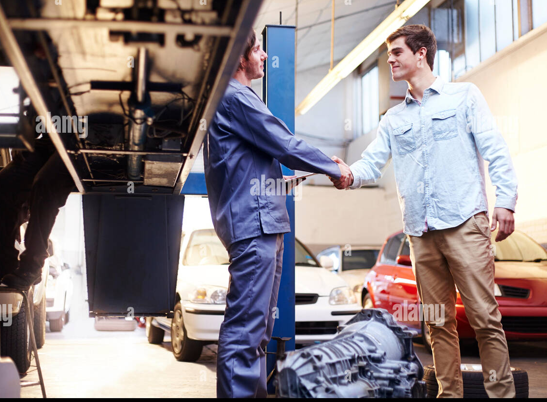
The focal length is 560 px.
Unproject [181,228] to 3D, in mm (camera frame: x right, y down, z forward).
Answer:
(-554, 168, 3366)

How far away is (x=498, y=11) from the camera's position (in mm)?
10157

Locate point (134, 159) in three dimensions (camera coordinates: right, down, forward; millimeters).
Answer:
(-627, -186, 2544)

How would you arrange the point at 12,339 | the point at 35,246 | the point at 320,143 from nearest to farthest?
the point at 35,246 < the point at 12,339 < the point at 320,143

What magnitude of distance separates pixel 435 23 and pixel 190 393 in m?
11.0

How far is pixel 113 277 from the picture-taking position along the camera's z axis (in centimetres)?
329

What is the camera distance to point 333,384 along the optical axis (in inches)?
68.3

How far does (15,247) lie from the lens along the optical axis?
284 cm

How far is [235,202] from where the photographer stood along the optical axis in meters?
2.22

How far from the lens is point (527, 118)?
9012 millimetres

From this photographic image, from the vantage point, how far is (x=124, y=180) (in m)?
2.92

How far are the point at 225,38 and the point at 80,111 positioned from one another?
0.76 meters

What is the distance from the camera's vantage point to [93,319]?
797 centimetres

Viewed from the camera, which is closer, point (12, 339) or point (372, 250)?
point (12, 339)

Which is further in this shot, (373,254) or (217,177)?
(373,254)

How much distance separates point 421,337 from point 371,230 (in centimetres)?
1060

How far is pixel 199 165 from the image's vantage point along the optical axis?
51.8 ft

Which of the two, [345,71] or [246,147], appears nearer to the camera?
[246,147]

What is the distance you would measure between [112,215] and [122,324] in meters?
4.89

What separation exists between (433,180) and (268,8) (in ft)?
26.7

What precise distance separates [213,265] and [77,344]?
1907 mm

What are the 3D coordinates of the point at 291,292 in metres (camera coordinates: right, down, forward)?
(0.11, 0.53, 3.27)

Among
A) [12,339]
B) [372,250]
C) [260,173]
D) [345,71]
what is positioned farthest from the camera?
[372,250]
